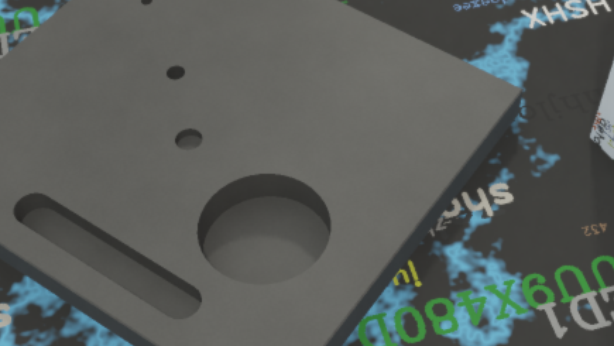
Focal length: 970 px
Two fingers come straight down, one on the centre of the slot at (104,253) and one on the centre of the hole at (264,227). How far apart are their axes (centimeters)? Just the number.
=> 4.7
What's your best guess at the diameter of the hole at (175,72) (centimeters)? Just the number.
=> 0.6
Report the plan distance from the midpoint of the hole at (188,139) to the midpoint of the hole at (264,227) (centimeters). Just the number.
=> 4.2
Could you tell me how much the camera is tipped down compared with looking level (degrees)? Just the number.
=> 53
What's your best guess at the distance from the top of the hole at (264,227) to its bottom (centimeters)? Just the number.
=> 1.2
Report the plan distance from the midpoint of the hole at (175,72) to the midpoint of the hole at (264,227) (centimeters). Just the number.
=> 7.0
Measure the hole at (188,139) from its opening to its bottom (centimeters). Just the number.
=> 0.3
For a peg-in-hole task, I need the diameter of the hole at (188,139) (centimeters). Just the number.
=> 0.9
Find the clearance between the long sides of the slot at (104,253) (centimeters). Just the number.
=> 1.2
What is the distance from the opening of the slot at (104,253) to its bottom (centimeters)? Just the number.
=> 0.8
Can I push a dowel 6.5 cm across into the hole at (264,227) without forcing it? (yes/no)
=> no
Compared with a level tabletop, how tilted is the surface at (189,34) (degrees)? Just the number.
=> 0
